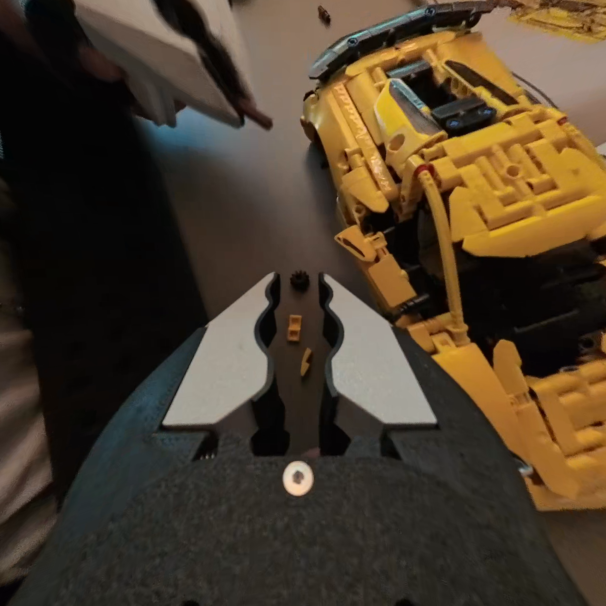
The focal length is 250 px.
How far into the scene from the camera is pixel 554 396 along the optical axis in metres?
0.109

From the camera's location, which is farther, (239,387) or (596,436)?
(596,436)

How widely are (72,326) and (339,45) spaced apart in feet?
0.774

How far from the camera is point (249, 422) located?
0.228 ft

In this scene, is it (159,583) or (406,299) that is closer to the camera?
(159,583)

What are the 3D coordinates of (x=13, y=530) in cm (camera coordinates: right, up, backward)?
(-14.9, -11.7, -13.1)

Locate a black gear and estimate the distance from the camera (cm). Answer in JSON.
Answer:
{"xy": [299, 279], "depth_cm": 17.3}

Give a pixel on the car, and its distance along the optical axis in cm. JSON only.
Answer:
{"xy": [459, 229], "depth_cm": 10.5}

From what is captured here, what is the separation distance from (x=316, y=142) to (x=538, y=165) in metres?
0.139

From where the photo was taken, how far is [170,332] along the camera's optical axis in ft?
0.516

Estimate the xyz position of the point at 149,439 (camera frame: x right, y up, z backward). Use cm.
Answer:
(-3.6, -3.2, -6.0)

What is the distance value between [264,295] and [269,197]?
0.114 metres

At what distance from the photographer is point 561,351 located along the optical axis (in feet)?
0.394

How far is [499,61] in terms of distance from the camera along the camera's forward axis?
15.0cm

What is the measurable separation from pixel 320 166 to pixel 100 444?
186mm

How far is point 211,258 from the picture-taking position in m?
0.187

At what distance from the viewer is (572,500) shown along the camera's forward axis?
110mm

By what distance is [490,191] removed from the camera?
10.7 cm

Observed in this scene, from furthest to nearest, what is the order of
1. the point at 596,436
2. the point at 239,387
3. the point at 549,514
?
1. the point at 549,514
2. the point at 596,436
3. the point at 239,387

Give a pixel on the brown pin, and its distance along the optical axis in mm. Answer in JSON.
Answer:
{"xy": [259, 119], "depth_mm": 104}
